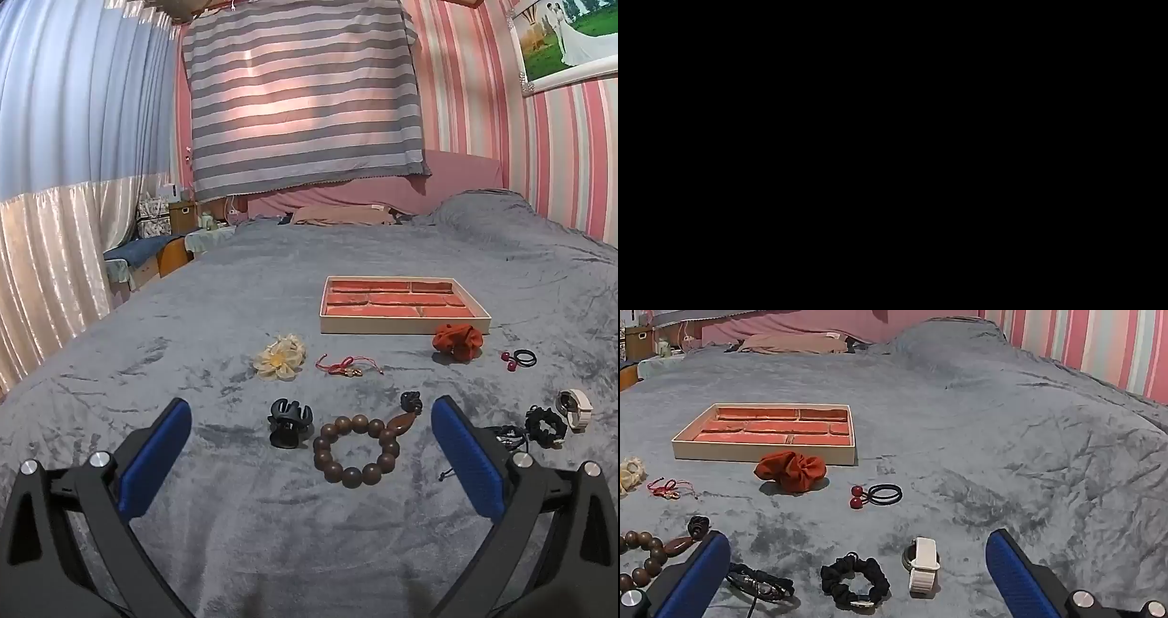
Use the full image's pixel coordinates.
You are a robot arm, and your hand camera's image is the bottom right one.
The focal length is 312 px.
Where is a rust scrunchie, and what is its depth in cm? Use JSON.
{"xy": [790, 470], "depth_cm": 41.0}
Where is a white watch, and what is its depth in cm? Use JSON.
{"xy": [923, 565], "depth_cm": 28.1}
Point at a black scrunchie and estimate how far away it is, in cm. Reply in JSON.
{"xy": [855, 581], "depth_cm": 29.7}
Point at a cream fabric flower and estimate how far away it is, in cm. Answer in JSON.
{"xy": [623, 476], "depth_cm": 38.6}
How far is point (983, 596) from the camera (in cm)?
27.3
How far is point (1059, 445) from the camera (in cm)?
49.8
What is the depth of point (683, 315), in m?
1.846
